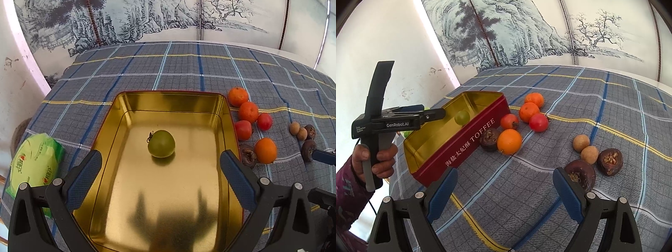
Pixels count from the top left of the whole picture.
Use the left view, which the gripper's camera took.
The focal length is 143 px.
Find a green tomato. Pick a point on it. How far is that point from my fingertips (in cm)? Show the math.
Where the fingertips would meet: at (160, 147), depth: about 13.1 cm
Green tomato: at (161, 143), depth: about 17.7 cm
Ahead = object depth - fingertip depth = 17.7 - 13.1 = 4.6 cm
Right of the fingertips: about 0.1 cm
Down from the fingertips: about 0.8 cm
Total distance = sqrt(ahead^2 + right^2 + down^2) = sqrt(4.6^2 + 0.1^2 + 0.8^2) = 4.7 cm
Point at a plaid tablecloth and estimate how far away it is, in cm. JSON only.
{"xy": [162, 68], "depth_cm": 35.9}
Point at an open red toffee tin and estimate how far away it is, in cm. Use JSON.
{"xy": [227, 112], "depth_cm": 18.3}
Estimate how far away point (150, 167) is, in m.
0.19
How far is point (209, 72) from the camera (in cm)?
33.3
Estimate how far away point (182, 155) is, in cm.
19.5
